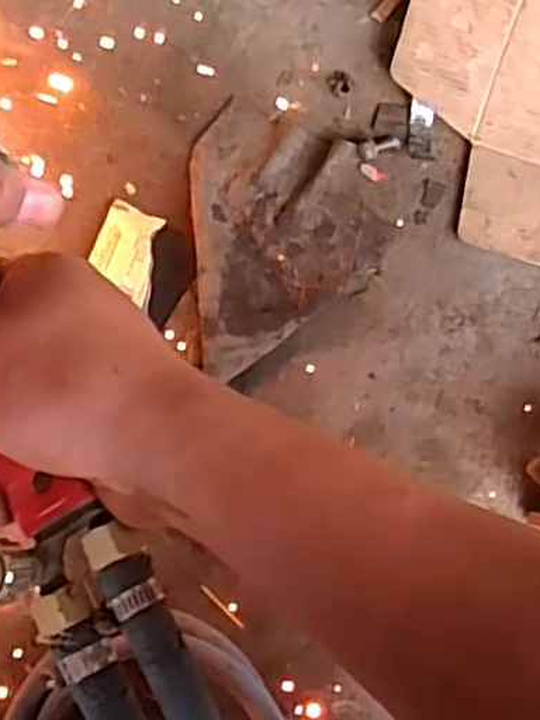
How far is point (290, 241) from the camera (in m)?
0.610
